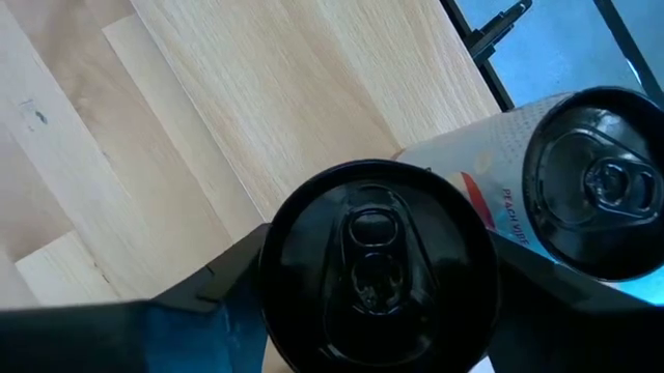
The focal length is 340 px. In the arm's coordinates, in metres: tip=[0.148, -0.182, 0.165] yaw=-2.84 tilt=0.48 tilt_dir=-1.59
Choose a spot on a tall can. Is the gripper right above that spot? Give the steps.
Tall can: pixel (379, 259)
Where the gripper would land: (366, 245)
Offset right in the picture ~ -0.003 m
Offset up in the picture ~ -0.002 m
Picture right, in the arm's axes = (cos(yaw), sin(yaw)) = (cos(-2.84), sin(-2.84)) = (-0.955, -0.297)
Picture up, in the arm's axes = (-sin(yaw), cos(yaw)) = (0.297, -0.955)
Move = offset right * picture right + offset up * picture up = -0.003 * (-0.955, -0.297) + (-0.002) * (0.297, -0.955) = (0.002, 0.003) m
New position = tip + move = (0.148, -0.182) + (0.002, 0.003) = (0.150, -0.179) m
Length of the move = sqrt(0.002**2 + 0.003**2) = 0.004 m
Lined up (within 0.02 m)? 0.004 < 0.02, so yes
